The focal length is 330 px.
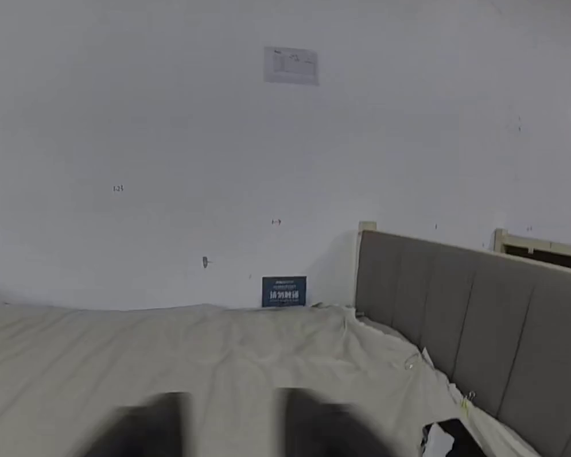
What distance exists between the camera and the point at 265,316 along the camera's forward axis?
108.0 cm

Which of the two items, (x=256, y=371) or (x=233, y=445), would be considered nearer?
(x=233, y=445)

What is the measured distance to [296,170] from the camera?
124.7cm

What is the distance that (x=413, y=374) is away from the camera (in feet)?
2.08

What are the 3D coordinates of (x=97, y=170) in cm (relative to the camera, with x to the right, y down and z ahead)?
(-70.5, -23.2, 109.3)

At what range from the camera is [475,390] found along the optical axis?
0.52 metres

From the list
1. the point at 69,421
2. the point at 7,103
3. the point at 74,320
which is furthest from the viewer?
the point at 7,103

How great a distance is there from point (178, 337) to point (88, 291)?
21.10 inches

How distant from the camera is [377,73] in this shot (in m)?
1.29

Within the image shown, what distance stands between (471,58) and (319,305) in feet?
4.76

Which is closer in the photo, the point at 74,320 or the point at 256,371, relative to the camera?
the point at 256,371

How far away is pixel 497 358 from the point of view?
48.2 centimetres

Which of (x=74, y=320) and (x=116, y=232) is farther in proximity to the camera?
(x=116, y=232)

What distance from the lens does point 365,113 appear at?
1.29 meters

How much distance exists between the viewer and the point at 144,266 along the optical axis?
1151 mm

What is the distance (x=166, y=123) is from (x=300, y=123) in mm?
513

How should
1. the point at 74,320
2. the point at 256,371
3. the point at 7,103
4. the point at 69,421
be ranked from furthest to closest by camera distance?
the point at 7,103 > the point at 74,320 > the point at 256,371 > the point at 69,421

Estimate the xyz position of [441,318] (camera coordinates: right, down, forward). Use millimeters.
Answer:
(358, 195, 673)

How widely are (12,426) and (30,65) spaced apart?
137.5 centimetres

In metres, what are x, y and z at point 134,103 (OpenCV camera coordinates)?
(-0.561, -0.491, 1.105)

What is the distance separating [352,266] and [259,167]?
542 millimetres

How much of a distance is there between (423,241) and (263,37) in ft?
3.23

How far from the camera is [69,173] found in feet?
3.51
